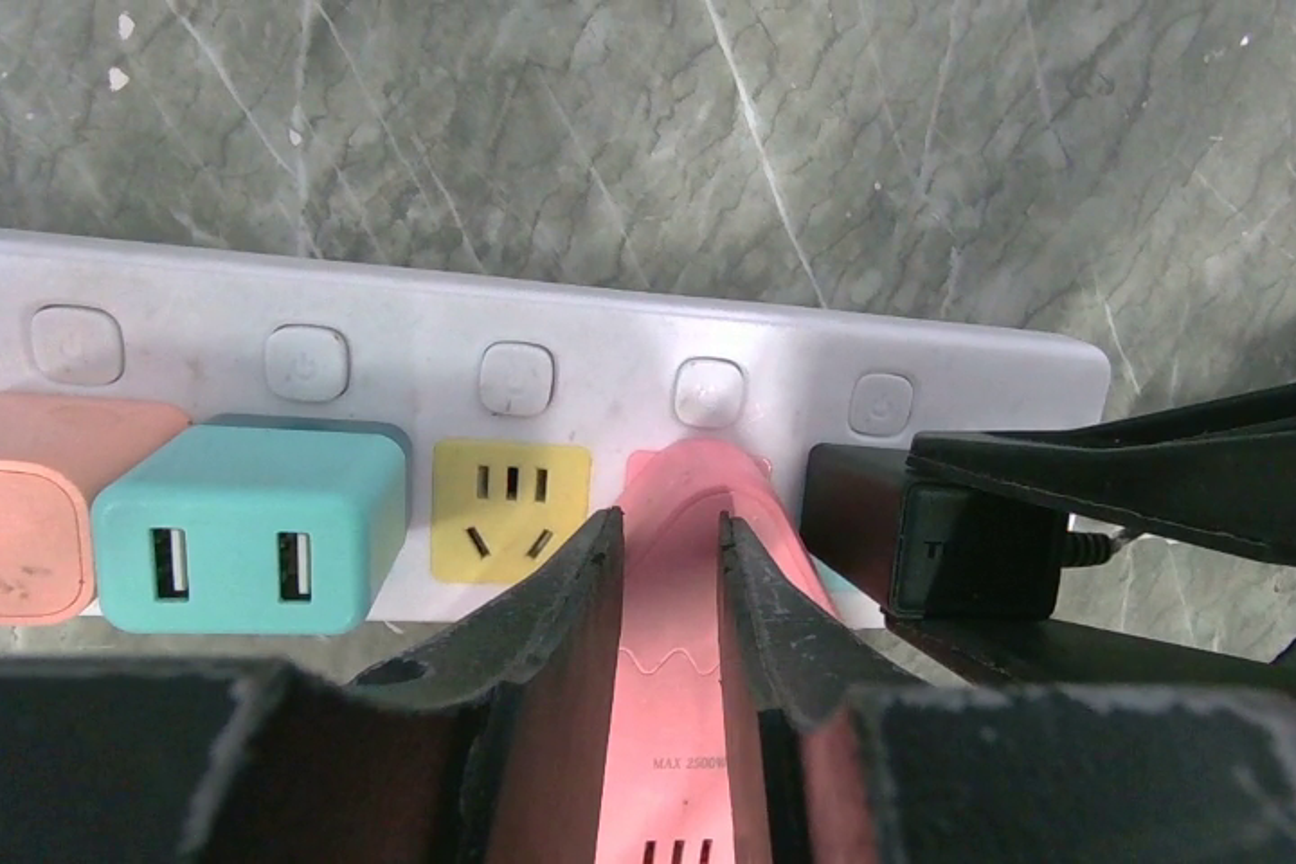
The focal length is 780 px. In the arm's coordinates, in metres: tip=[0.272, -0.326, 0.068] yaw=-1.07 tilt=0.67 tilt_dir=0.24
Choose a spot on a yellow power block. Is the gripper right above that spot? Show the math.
Yellow power block: at (506, 486)
Where the gripper would land: (671, 527)
Offset right in the image ≈ -0.032 m
Offset up in the image ≈ 0.000 m
Image right, in the arm's axes = (cos(yaw), sin(yaw)) = (cos(-1.07), sin(-1.07)) = (0.480, -0.877)
Image up, in the arm's axes = (-sin(yaw), cos(yaw)) = (0.877, 0.480)
Move = offset right × image right + offset up × image up = -0.032 × (0.480, -0.877) + 0.000 × (0.877, 0.480) = (-0.015, 0.028) m
Goal = tip + move = (0.272, -0.326) + (-0.015, 0.028) = (0.257, -0.298) m
Distance to move = √((-0.015)² + 0.028²) = 0.032 m
Lined up (within 0.02 m)? 0.032 ≥ 0.02, so no
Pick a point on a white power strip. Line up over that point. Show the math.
White power strip: at (78, 315)
Where the gripper would land: (671, 527)
Offset right in the image ≈ -0.110 m
Offset up in the image ≈ 0.039 m
Image right, in the arm's axes = (cos(yaw), sin(yaw)) = (cos(-1.07), sin(-1.07)) = (0.480, -0.877)
Image up, in the arm's axes = (-sin(yaw), cos(yaw)) = (0.877, 0.480)
Move = offset right × image right + offset up × image up = -0.110 × (0.480, -0.877) + 0.039 × (0.877, 0.480) = (-0.019, 0.115) m
Goal = tip + move = (0.272, -0.326) + (-0.019, 0.115) = (0.253, -0.211) m
Distance to move = √((-0.019)² + 0.115²) = 0.117 m
Lined up already (within 0.02 m)? 0.117 ≥ 0.02, so no
